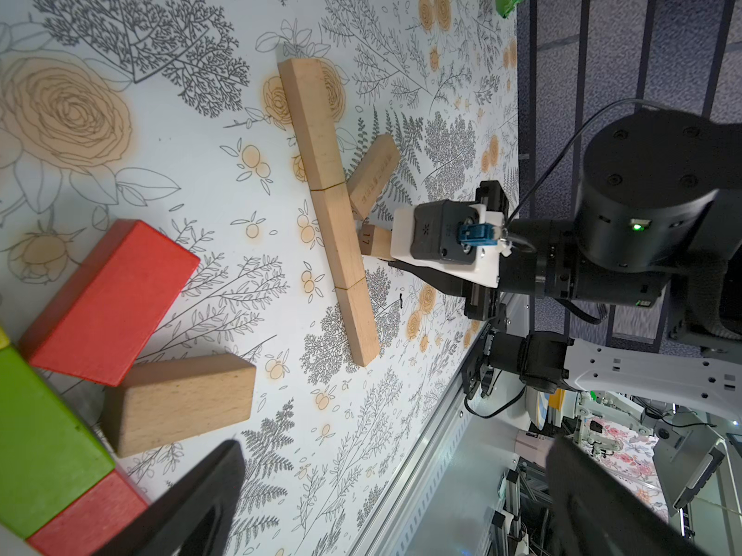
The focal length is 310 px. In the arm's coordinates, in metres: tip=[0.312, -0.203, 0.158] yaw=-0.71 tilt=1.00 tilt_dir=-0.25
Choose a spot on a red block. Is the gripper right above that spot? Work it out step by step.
Red block: pixel (109, 298)
Where the gripper would land: (213, 371)
Error right in the picture ~ -0.039 m
Error up in the picture ~ 0.041 m
Picture right, in the arm's axes = (cos(yaw), sin(yaw)) = (cos(-0.71), sin(-0.71)) = (0.758, -0.652)
Picture up, in the arm's axes = (-sin(yaw), cos(yaw)) = (0.652, 0.758)
Move = error right * picture right + error up * picture up = -0.039 * (0.758, -0.652) + 0.041 * (0.652, 0.758) = (-0.003, 0.057) m
Target = tip + move = (0.312, -0.203) + (-0.003, 0.057) = (0.309, -0.146) m
Distance to move = sqrt((-0.003)**2 + 0.057**2) = 0.057 m
Lined up (within 0.02 m)? 0.057 >= 0.02, so no
